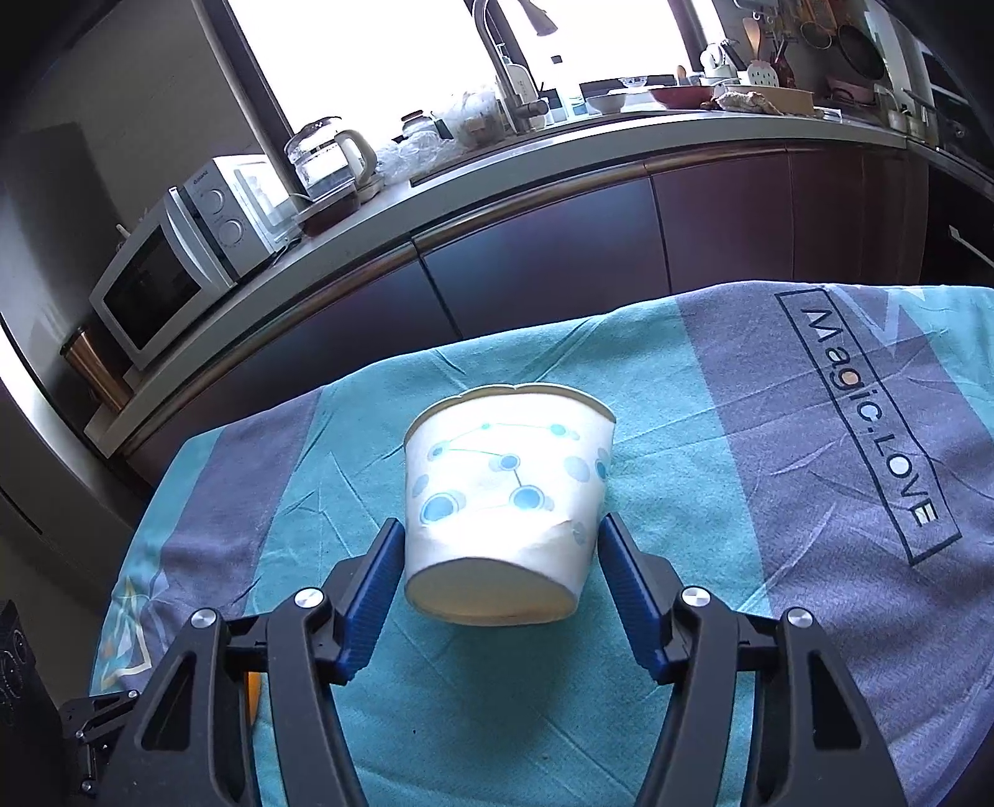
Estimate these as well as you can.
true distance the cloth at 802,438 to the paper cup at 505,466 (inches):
4.9
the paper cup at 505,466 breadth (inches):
2.4
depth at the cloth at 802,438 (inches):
4.9
